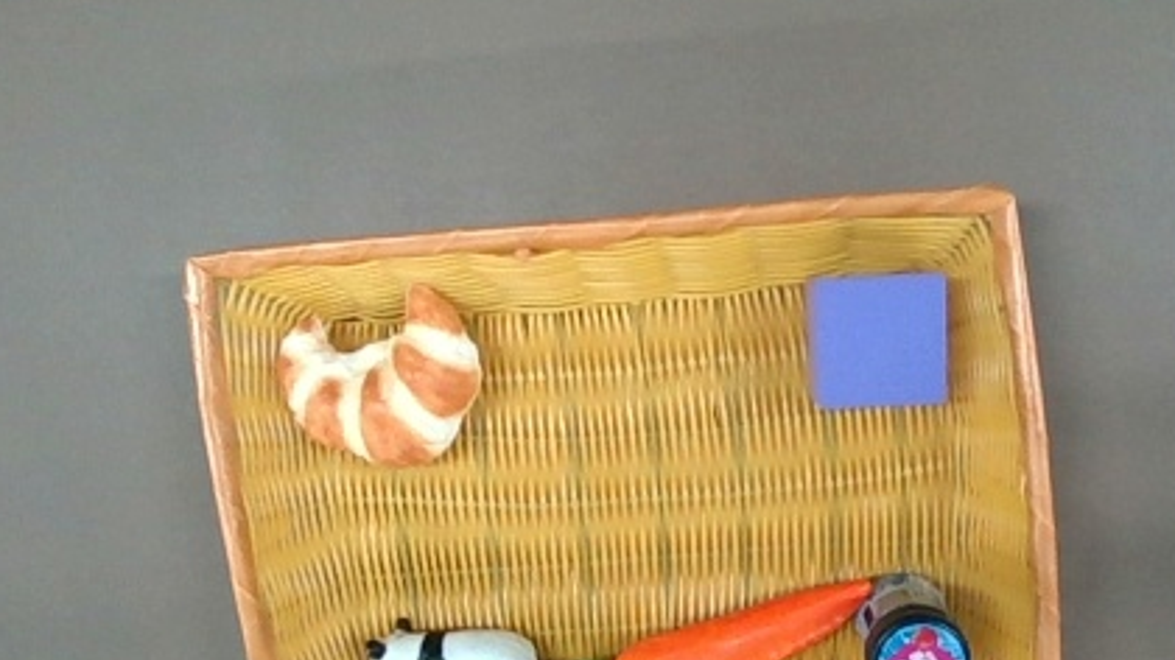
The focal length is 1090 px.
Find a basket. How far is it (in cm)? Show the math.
Pixel: (647, 476)
Endpoints: (229, 545), (1048, 475)
Apparent size = √((1048 - 229)² + (545 - 475)²) = 822 px
Physical size ≈ 39.7 cm
Depth = focal length · physical size / apparent size = 1090 · 39.7 / 822 = 52.6 cm
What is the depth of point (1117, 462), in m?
0.577
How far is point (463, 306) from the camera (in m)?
0.560
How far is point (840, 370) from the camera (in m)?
0.506
